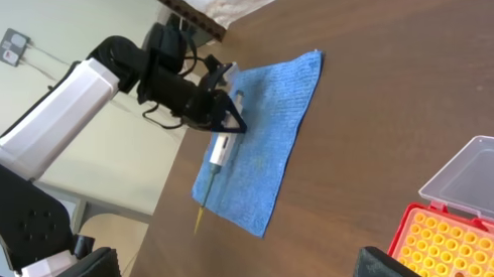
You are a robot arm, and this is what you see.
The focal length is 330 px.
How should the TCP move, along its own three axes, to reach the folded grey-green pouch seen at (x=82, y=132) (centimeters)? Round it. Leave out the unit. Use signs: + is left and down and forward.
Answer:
folded grey-green pouch not found
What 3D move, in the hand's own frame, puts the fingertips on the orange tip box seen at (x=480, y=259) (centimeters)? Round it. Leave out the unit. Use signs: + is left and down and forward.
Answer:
(-16, 9, 8)
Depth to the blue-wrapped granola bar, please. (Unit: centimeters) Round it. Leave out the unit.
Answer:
not in the image
